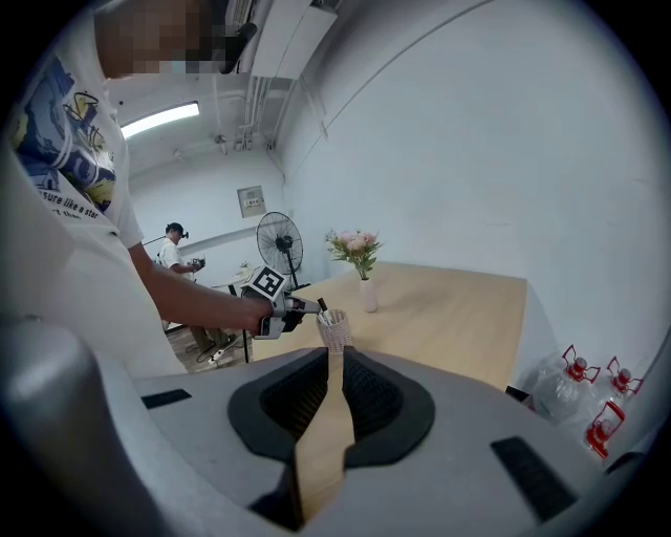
Query: Range to the surface at <448, 192>?
Result: 0.681 m
Query: Could you estimate how far the surface at <209, 148> is from the camera?
Result: 1.955 m
Query: What distance is the surface at <356, 140> from the camera at?
Result: 1.072 m
Query: I'd like to know which is nearer the camera: the surface at <328, 296> or the surface at <217, 278>.
Result: The surface at <328, 296>
Query: Which is nearest the camera out of the surface at <384, 292> and the surface at <428, 310>?
Result: The surface at <428, 310>
Query: If you stretched a string from the surface at <356, 140> straight to the surface at <217, 278>, how long would it be?
Result: 2.946 m
